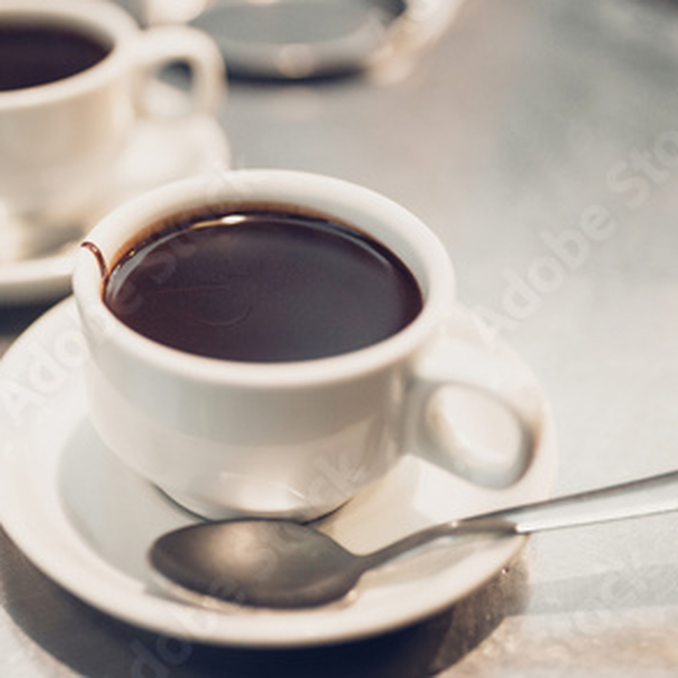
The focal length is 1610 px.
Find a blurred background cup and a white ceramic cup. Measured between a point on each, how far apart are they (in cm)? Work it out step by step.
Blurred background cup: at (24, 98), depth ~ 49.0 cm
White ceramic cup: at (291, 402), depth ~ 36.0 cm
Offset across the image ~ 11.0 cm
Depth offset = 49.0 - 36.0 = 13.0 cm
Distance = sqrt(offset across the image**2 + depth offset**2) = sqrt(11.0**2 + 13.0**2) = 17.0 cm
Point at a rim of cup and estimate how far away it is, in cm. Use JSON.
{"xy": [268, 197], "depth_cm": 42.5}
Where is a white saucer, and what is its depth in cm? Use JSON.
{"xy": [130, 513], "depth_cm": 40.1}
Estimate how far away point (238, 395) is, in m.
0.360
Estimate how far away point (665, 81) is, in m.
0.609
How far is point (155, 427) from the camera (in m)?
0.376
